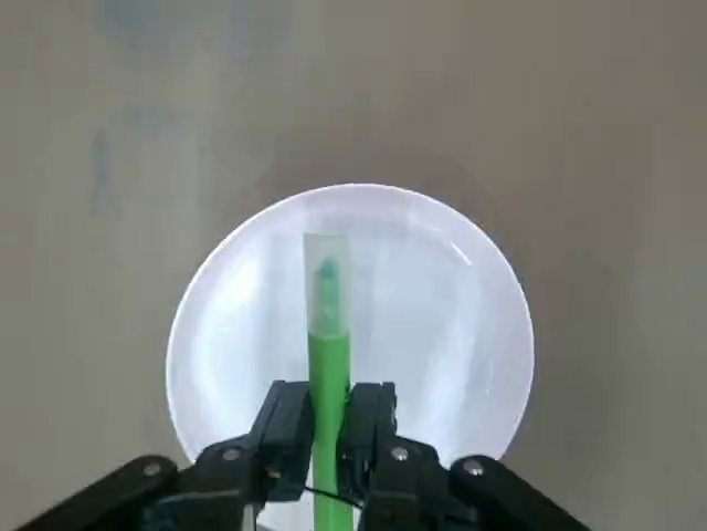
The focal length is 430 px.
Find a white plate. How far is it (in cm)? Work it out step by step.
Pixel: (443, 329)
Endpoints: (173, 321), (530, 326)
Size in the image = √((530 - 173)² + (326 - 321)²) = 357 px
Actual size ≈ 17.8 cm
Depth = focal length · actual size / size in the image = 430 · 17.8 / 357 = 21.4 cm
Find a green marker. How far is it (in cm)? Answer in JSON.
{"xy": [323, 360], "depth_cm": 13.0}
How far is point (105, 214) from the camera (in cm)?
20.4
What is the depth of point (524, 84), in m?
0.22
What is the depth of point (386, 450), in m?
0.10
